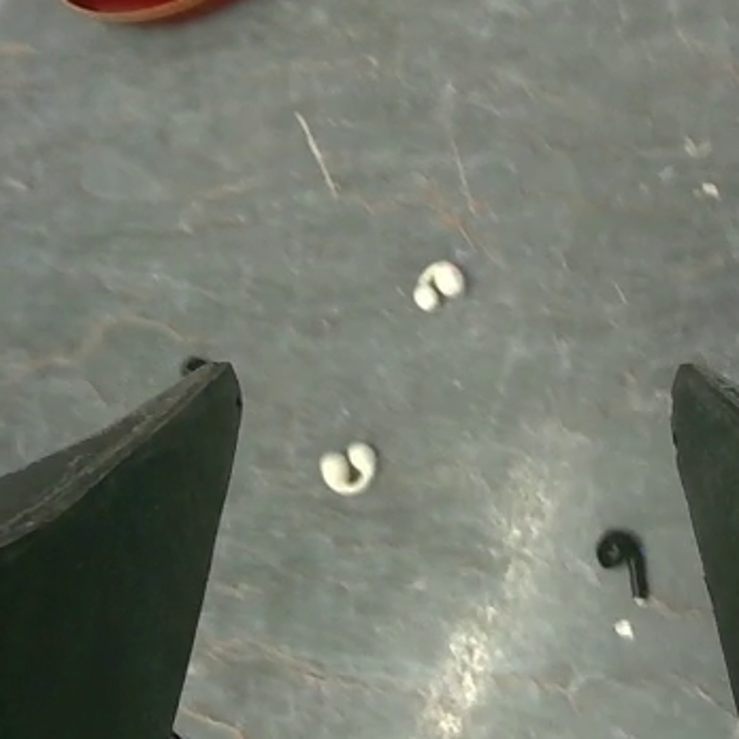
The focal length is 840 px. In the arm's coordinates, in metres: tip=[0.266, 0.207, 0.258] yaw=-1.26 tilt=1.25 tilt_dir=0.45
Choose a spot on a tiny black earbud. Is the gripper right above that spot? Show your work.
Tiny black earbud: at (618, 548)
Where the gripper would land: (672, 499)
Offset right in the image ≈ -0.023 m
Offset up in the image ≈ -0.020 m
Image right, in the arm's axes = (cos(yaw), sin(yaw)) = (cos(-1.26), sin(-1.26)) = (0.306, -0.952)
Image up, in the arm's axes = (-sin(yaw), cos(yaw)) = (0.952, 0.306)
Move = offset right × image right + offset up × image up = -0.023 × (0.306, -0.952) + (-0.020) × (0.952, 0.306) = (-0.026, 0.016) m
New position = tip + move = (0.266, 0.207) + (-0.026, 0.016) = (0.240, 0.223) m
Distance to move = √((-0.026)² + 0.016²) = 0.031 m
Lined up (within 0.02 m)? 0.031 ≥ 0.02, so no
